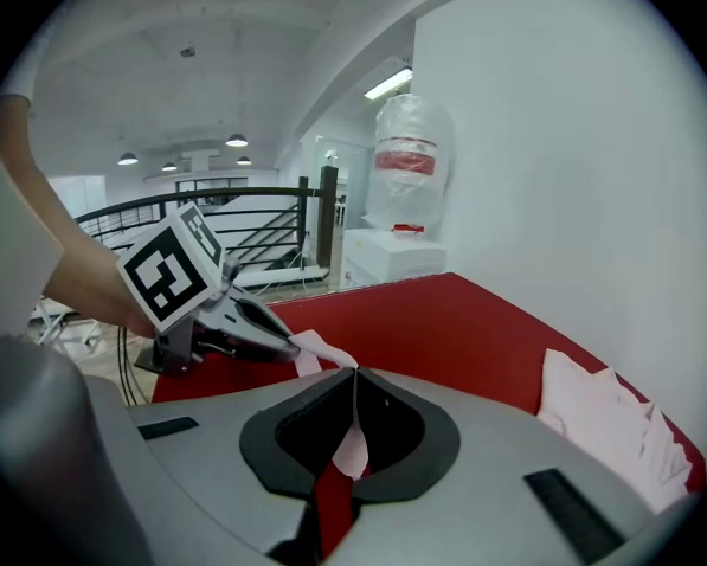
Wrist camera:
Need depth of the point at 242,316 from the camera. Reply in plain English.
In this image, the depth of the point at 242,316 is roughly 6.3 inches.
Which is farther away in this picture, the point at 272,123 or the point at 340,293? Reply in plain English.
Checking the point at 272,123 against the point at 340,293, the farther from the camera turns out to be the point at 272,123.
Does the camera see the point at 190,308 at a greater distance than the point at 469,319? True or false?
False
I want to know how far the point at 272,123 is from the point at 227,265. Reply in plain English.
The point at 272,123 and the point at 227,265 are 185.0 inches apart.
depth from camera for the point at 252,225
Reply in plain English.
The point at 252,225 has a depth from the camera of 71.9 inches.
